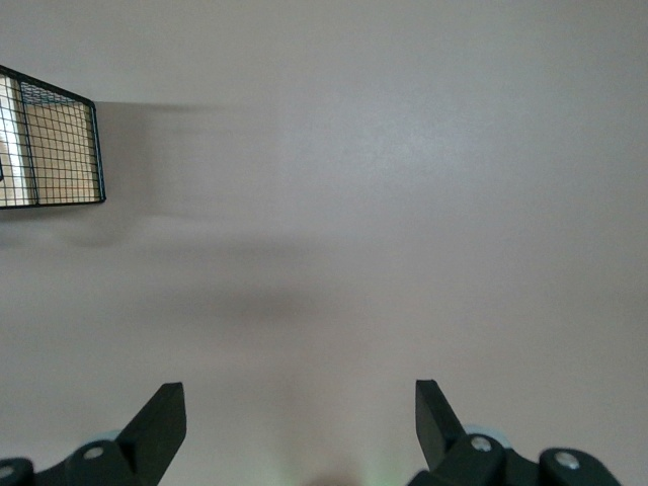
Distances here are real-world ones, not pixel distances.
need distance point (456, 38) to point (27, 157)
Roughly 60 cm.
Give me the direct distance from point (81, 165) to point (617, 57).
Roughly 81 cm.
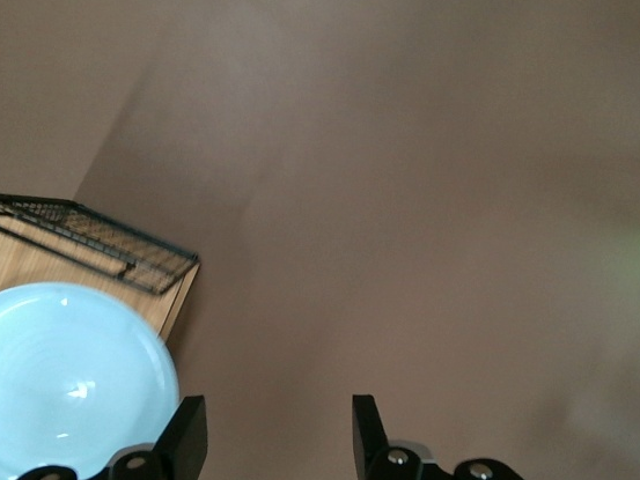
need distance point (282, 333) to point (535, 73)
Roughly 45 cm.
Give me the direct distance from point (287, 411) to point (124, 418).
Roughly 25 cm.
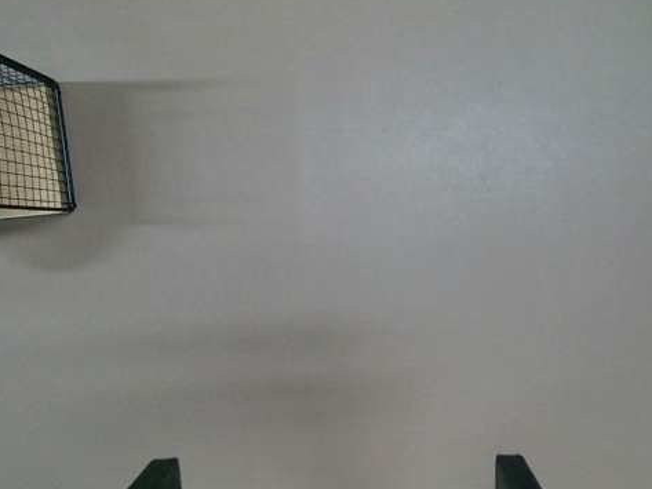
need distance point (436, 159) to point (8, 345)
Roughly 59 cm.
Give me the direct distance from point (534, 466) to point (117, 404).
Roughly 54 cm.
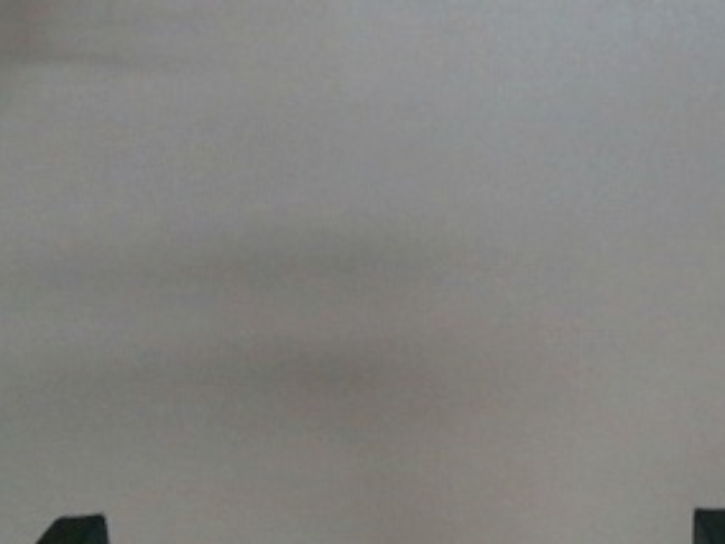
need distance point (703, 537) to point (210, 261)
Roughly 56 cm.
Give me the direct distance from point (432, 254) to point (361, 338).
Roughly 8 cm.
